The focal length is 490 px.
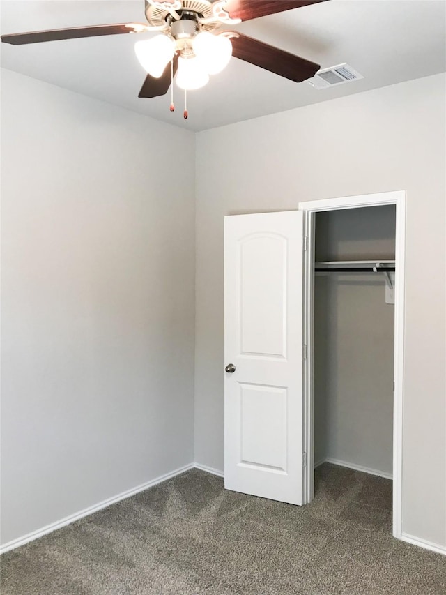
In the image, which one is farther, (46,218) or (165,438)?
(165,438)

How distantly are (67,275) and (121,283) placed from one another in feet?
1.48

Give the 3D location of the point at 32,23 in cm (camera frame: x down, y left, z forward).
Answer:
(-128, 89, 229)

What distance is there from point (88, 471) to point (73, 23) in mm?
2706

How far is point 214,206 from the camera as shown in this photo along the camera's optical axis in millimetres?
4016

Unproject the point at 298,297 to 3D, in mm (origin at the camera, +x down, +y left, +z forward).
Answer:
(0, -527, 3414)

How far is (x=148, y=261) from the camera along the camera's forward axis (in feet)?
12.3

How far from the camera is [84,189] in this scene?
10.8ft

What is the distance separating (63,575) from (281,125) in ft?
10.5

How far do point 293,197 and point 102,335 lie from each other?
1.68 m

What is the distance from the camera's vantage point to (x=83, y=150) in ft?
10.7

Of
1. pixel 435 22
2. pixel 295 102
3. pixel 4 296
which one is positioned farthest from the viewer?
pixel 295 102

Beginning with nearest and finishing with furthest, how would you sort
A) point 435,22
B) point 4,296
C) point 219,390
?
point 435,22
point 4,296
point 219,390

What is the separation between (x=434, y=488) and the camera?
2.94 m

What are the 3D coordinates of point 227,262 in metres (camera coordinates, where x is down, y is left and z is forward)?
(-0.26, -0.03, 3.70)

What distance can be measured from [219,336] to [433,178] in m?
1.98

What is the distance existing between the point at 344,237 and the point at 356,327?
2.58 feet

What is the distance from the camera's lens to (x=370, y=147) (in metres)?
3.16

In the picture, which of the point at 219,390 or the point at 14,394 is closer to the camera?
the point at 14,394

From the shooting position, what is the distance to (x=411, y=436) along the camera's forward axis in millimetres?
3012

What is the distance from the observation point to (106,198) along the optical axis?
3.43 metres

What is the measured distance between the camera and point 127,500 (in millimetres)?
3562

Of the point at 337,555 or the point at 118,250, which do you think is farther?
the point at 118,250
